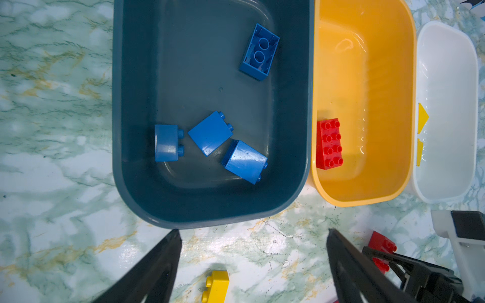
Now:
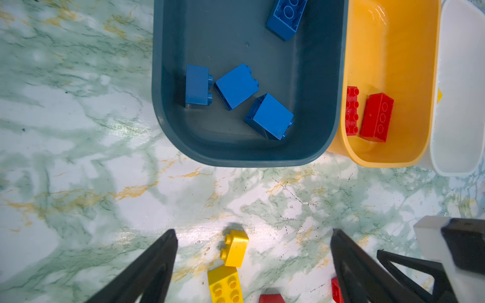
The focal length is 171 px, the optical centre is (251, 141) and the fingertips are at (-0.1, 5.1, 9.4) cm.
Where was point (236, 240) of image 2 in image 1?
[217, 282]
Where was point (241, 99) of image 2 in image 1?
[215, 146]
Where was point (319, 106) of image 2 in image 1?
[293, 148]
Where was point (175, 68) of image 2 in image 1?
[147, 123]
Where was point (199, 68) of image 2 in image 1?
[166, 126]
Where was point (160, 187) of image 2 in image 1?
[139, 236]
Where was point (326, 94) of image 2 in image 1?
[298, 137]
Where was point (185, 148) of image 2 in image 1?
[145, 216]
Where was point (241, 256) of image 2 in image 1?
[222, 297]
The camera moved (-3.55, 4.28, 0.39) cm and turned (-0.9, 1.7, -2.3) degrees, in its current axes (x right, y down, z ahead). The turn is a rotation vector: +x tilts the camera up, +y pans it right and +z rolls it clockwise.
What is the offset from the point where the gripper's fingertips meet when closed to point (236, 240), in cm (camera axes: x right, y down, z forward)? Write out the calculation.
Match in image 1: (217, 282)
Lens distortion: small
With the camera's turn undone = (217, 282) rotated by (0.9, -1.7, 2.3) degrees = (207, 277)
Disparity in y = 277 - 240 = 37 px
Pixels from centre = 277 - 141 = 136 px
Depth = (focal length * move down - pixels from centre * move ahead) / disparity = (171 * 4.28 - 136 * 0.39) / 37 = (731.88 - 53.04) / 37 = 678.84 / 37 = 18.3 cm
Right of the camera ≈ -1.6 cm
Down from the camera ≈ 10.0 cm
Offset = (right, down, depth) - fingertips = (-1.6, 10.0, 18.3) - (-0.1, 5.1, 9.4) = (-1.5, 4.9, 8.9) cm
If I closed now, would that point be between the fingertips? no
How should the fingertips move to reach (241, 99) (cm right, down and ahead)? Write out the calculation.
Match in image 1: (215, 146)
Lens distortion: small, but non-square pixels can throw off triangulation
Depth ≈ 18.5 cm
Right of the camera ≈ -1.1 cm
Down from the camera ≈ -4.2 cm
Offset = (right, down, depth) - fingertips = (-1.1, -4.2, 18.5) - (-0.1, 5.1, 9.4) = (-1.0, -9.3, 9.1) cm
If I closed now, would that point be between the fingertips? no
